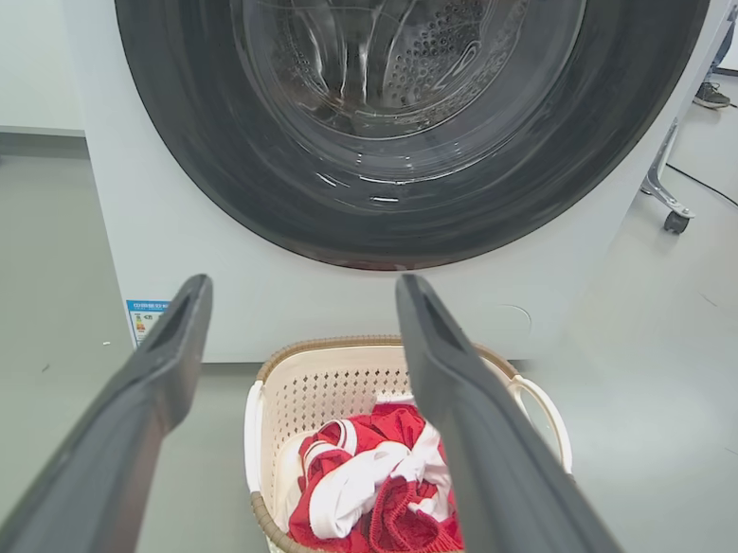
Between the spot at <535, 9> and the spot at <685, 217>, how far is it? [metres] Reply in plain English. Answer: A string stretched from the spot at <685, 217> to the spot at <535, 9> would measure 0.965 metres.
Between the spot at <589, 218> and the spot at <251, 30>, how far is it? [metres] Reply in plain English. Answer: A string stretched from the spot at <251, 30> to the spot at <589, 218> would measure 0.431 metres.
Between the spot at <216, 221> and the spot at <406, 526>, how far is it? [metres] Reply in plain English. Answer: A string stretched from the spot at <406, 526> to the spot at <216, 221> would measure 0.363 metres.
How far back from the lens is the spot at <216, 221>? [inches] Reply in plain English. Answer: The estimated depth of the spot at <216, 221> from the camera is 18.8 inches.
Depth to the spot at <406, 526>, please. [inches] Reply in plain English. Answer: The spot at <406, 526> is at a depth of 17.5 inches.
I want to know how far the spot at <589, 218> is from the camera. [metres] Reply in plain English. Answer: From the lens, the spot at <589, 218> is about 0.574 metres away.
